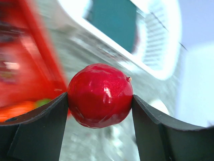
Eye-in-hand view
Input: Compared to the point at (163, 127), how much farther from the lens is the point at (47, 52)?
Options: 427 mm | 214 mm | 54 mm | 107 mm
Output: 214 mm
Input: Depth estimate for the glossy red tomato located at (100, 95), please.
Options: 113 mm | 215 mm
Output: 113 mm
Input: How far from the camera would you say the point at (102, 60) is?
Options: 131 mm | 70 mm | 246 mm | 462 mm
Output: 462 mm
